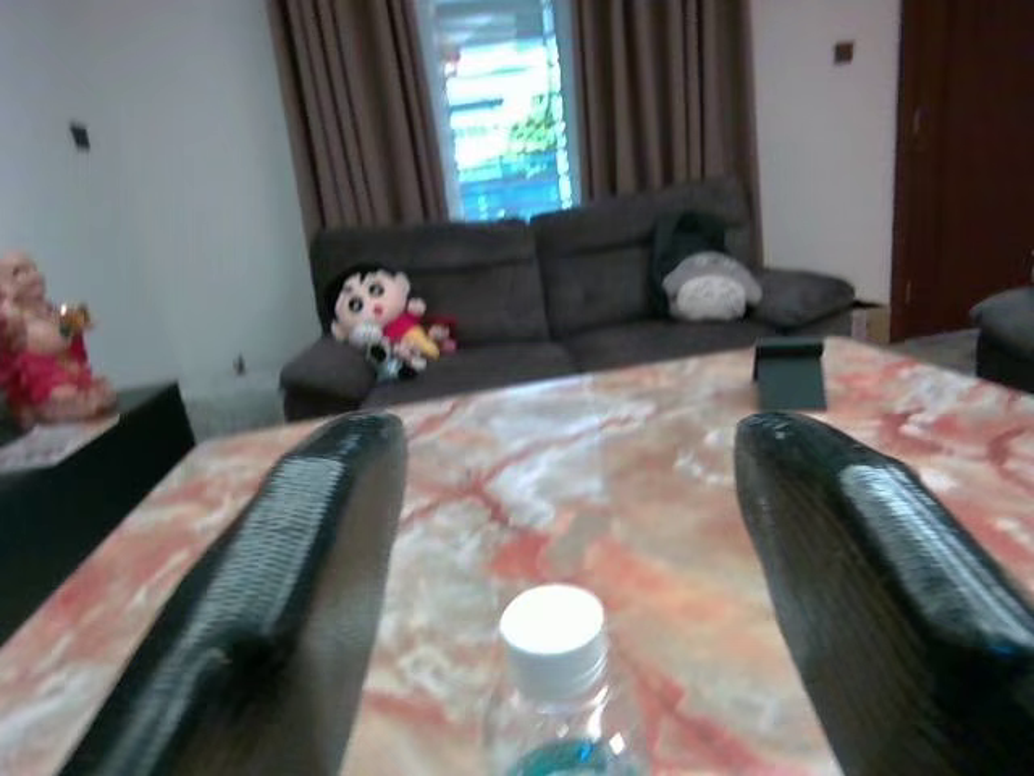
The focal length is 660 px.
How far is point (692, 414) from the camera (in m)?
0.695
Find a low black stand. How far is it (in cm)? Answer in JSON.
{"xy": [787, 362], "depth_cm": 69.9}
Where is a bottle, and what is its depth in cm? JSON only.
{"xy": [561, 715], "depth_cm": 17.9}
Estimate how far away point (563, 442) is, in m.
0.669
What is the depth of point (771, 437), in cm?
9.0
